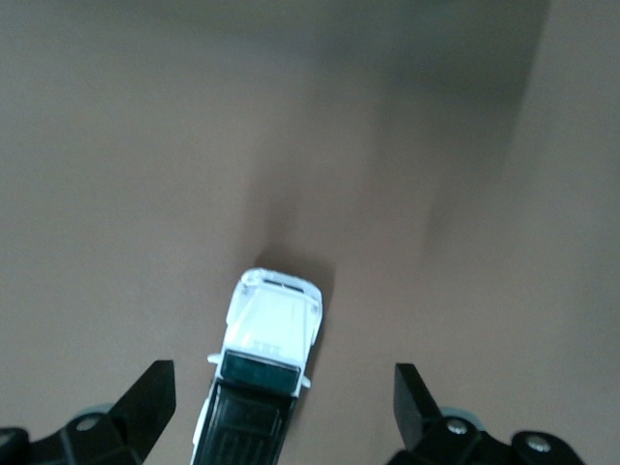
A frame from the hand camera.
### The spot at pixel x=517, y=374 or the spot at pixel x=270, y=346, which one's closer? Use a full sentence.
Checking the spot at pixel x=270, y=346 against the spot at pixel x=517, y=374, the one with less depth is the spot at pixel x=270, y=346.

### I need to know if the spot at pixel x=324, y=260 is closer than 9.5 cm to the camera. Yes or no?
no

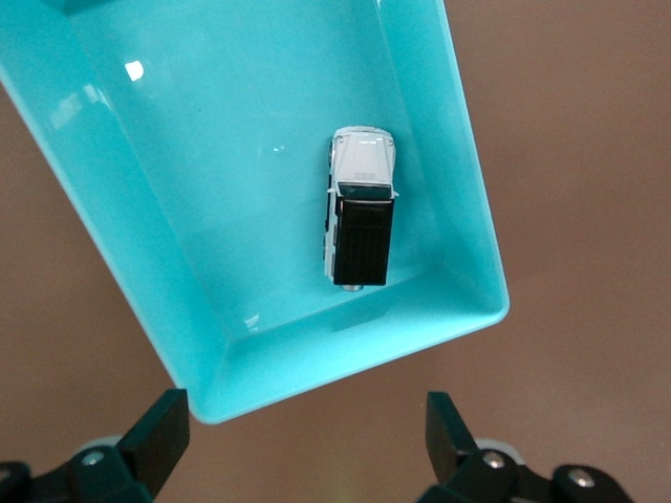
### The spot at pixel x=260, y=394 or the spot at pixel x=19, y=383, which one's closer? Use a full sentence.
Checking the spot at pixel x=19, y=383 against the spot at pixel x=260, y=394, the one with less depth is the spot at pixel x=260, y=394.

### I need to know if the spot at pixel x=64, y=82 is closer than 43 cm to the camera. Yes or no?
yes

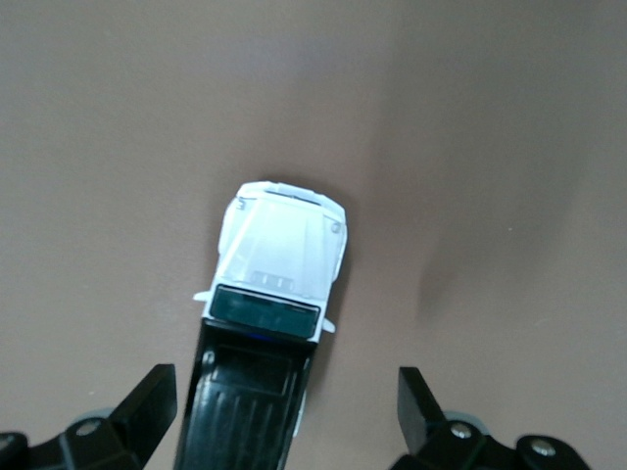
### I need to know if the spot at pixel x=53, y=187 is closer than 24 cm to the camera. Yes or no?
yes

